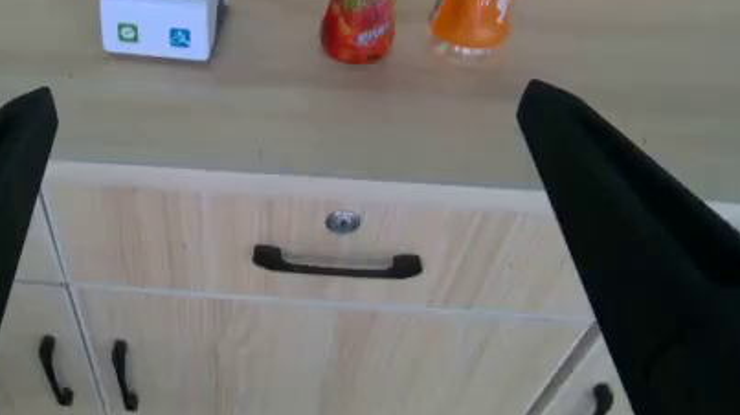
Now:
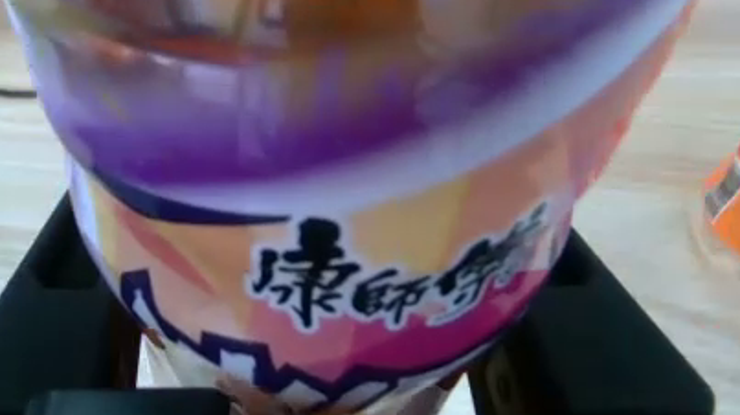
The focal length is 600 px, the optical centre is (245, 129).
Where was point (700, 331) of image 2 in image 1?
[425, 78]
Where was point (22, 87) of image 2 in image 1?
out of view
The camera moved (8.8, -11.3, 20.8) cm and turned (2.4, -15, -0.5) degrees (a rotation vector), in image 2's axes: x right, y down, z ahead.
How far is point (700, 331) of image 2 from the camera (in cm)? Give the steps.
Match in image 1: (425, 78)
Lens distortion: small
Without the rotation = (425, 78) rotated by (-2.4, 15, 0.5) degrees = (615, 101)
Parallax in y = 101 − 331 = -230 px
Pixels from centre = 101 − 129 = -28 px
Depth = (focal length × move down − pixels from centre × move ahead) / parallax = (600 × (-11.3) − (-28) × 20.8) / (-230) = (-6780 − (-582.4)) / (-230) = -6197.6 / (-230) = 26.9 cm
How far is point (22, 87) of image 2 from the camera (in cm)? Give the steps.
Match in image 1: out of view, so can't triangulate
Depth ≈ 51.8 cm
